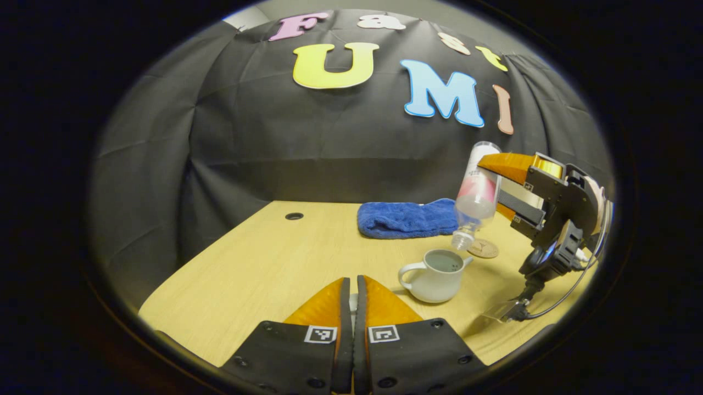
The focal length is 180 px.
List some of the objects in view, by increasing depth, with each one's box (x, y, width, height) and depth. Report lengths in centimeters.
- white ceramic pitcher: [398, 249, 75, 54]; 18.8 cm
- round wooden coaster: [468, 239, 31, 19]; 32.1 cm
- blue towel: [358, 198, 100, 41]; 42.2 cm

